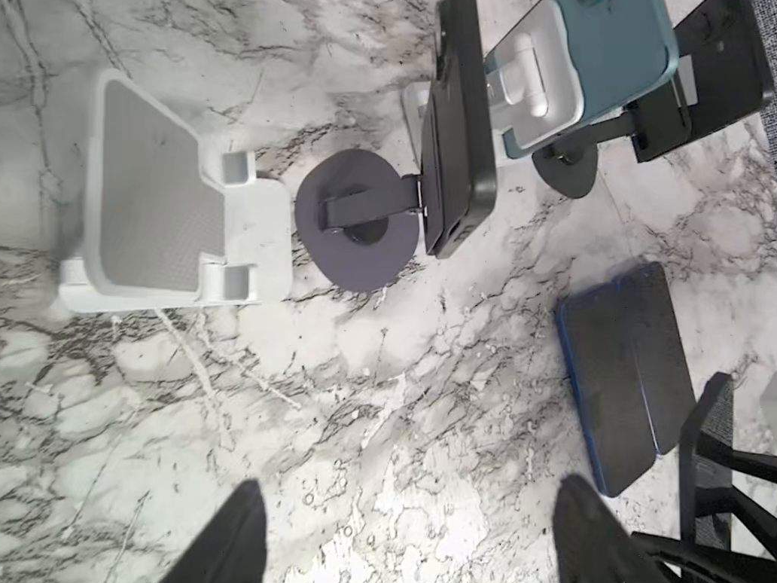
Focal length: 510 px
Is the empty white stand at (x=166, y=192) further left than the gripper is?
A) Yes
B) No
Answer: A)
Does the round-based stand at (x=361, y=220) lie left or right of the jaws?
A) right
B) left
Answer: B)
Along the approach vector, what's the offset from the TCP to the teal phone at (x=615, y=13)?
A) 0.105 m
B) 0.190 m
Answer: B)
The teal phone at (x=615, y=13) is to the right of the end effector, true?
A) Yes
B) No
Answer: A)
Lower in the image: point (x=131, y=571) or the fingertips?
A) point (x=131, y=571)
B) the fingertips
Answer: A)
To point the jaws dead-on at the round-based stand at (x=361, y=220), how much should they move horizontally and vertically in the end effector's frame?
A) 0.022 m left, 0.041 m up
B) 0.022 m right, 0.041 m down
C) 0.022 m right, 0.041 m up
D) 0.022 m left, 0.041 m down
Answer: D)
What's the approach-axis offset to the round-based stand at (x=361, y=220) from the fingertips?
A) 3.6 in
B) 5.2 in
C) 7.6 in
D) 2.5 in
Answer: C)
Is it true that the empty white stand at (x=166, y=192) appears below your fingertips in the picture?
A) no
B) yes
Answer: A)
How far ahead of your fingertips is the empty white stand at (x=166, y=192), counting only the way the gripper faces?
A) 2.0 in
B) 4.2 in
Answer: B)
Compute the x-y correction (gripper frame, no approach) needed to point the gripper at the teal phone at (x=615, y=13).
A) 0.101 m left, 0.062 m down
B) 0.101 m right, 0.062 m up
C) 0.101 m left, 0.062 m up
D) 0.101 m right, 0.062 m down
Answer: B)
